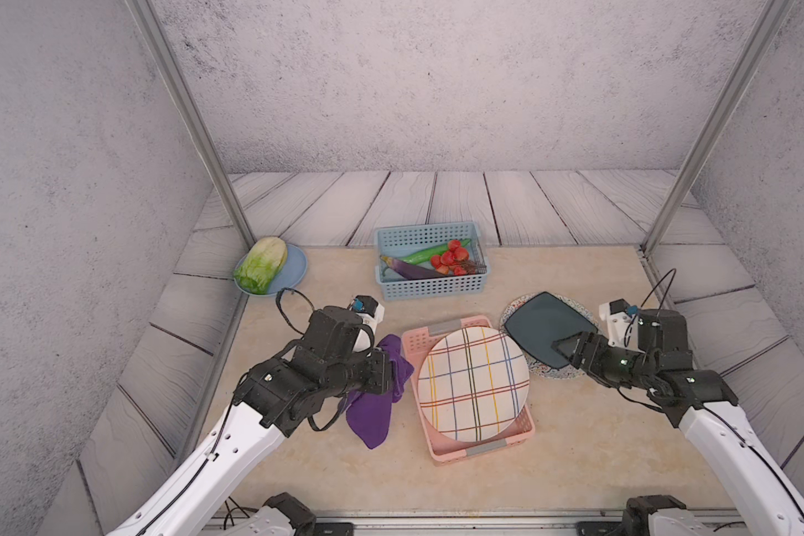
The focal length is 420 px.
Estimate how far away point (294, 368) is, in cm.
52.3
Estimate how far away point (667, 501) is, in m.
0.67
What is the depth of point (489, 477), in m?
0.83
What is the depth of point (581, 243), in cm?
126.8
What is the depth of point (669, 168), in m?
1.08
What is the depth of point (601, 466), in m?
0.84
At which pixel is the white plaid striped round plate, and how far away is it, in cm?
(473, 384), 90.5 cm
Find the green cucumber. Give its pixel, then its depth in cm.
(419, 258), 118.4 cm
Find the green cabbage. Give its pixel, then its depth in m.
(270, 253), 1.149 m
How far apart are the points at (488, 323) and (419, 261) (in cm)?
31.1
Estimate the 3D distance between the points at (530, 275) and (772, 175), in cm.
55.4
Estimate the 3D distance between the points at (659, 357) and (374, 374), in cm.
41.6
